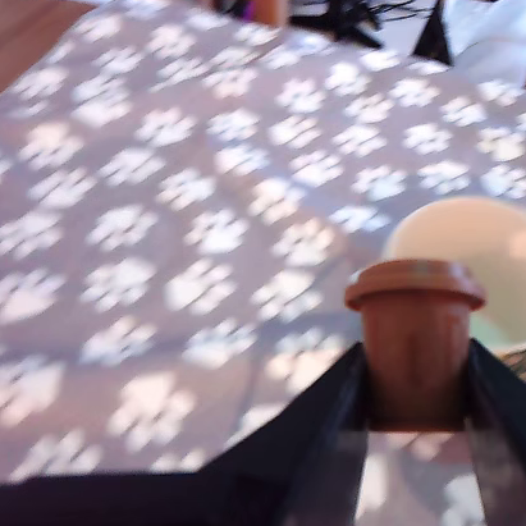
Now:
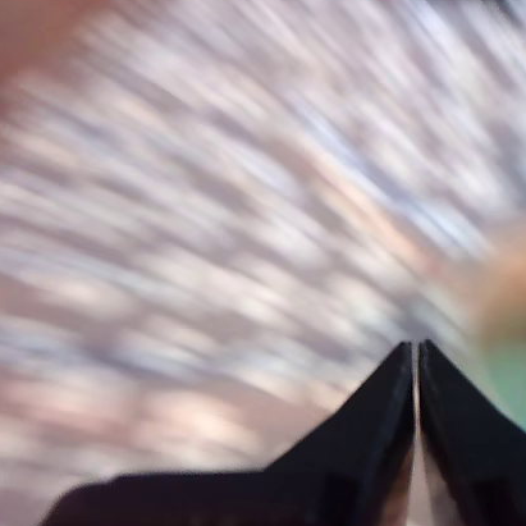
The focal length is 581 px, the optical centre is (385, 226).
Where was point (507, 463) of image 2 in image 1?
on the gripper
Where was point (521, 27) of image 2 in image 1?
[403, 64]
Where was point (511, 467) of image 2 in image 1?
on the gripper
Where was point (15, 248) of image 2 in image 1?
out of view
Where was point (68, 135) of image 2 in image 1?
out of view
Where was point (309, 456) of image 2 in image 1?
on the gripper
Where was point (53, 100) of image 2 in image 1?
out of view
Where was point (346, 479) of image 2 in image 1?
on the gripper
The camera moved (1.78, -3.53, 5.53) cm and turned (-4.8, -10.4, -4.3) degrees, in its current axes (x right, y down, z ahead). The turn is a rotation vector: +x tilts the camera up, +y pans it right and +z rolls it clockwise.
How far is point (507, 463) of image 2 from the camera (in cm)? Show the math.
In image 1: it moves with the camera, so can't triangulate
Depth by eye ~ 8.0 cm
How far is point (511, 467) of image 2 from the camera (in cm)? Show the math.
In image 1: it moves with the camera, so can't triangulate
Depth by eye ~ 7.8 cm
